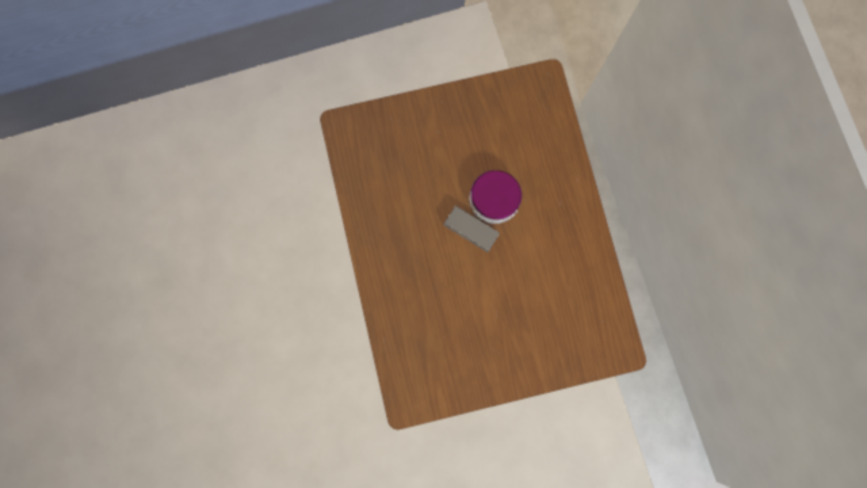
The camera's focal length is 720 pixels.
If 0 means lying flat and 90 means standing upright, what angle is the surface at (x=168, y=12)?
90 degrees.
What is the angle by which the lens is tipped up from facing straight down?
10 degrees.
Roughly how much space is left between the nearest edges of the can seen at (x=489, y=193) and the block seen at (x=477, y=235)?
0.7 centimeters.
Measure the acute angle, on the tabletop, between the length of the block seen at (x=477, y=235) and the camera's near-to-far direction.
59 degrees.
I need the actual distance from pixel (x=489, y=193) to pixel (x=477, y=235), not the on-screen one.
7.2 centimeters.
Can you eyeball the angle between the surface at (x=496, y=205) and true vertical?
90 degrees.
